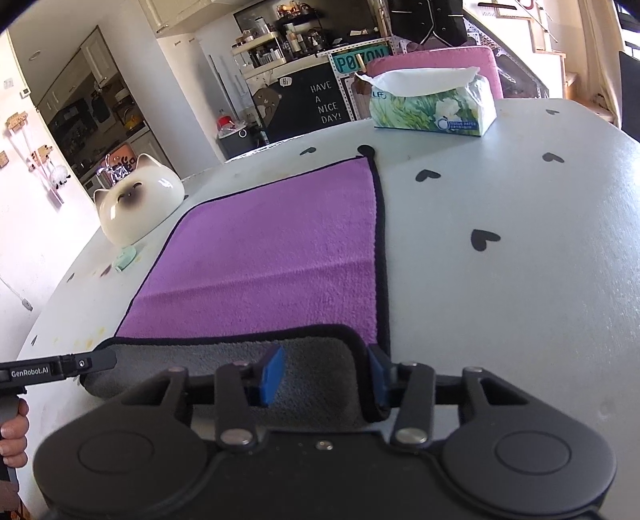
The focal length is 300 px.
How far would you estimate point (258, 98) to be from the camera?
1.729 m

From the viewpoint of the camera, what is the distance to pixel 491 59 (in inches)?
43.84

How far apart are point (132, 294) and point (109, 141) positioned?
3.122m

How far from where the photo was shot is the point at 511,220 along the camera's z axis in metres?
0.203

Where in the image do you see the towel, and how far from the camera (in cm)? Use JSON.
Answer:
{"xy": [272, 256], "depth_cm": 26.3}

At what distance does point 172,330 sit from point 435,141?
0.368 metres

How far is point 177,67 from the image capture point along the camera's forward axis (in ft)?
4.899

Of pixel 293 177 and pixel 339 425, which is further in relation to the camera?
pixel 293 177

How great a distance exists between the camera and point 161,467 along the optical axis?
0.136 ft

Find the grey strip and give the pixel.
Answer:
(224, 360)

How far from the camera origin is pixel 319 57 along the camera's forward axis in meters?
1.454

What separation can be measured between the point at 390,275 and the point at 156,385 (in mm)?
169

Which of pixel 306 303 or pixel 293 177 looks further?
pixel 293 177

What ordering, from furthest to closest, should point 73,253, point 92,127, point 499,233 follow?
1. point 92,127
2. point 73,253
3. point 499,233

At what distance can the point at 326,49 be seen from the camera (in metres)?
1.476

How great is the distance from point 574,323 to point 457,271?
9.0cm

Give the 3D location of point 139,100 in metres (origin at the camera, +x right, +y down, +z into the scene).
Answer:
(-1.398, -1.324, 1.605)

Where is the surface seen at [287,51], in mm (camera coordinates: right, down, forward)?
(-252, -1468, 1507)

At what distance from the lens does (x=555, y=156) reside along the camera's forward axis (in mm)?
242
